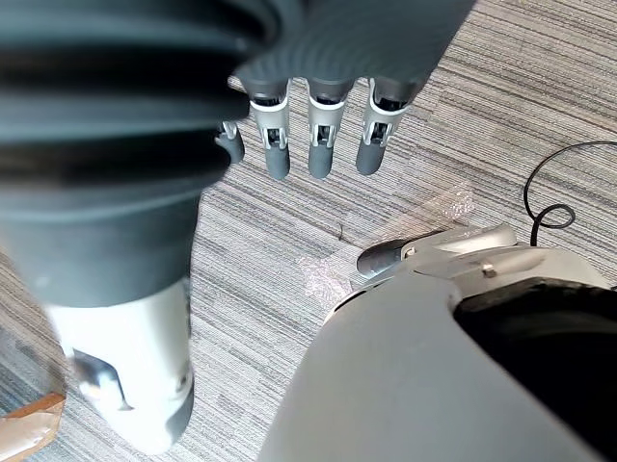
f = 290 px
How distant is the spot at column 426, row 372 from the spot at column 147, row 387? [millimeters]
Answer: approximately 97 mm
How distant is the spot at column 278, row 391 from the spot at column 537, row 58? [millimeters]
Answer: approximately 804 mm
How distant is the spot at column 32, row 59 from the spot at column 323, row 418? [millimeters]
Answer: approximately 130 mm
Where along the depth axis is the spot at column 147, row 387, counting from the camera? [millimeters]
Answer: approximately 80 mm
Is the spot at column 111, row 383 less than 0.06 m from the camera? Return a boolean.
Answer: false
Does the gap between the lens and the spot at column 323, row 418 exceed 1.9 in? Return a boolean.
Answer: true
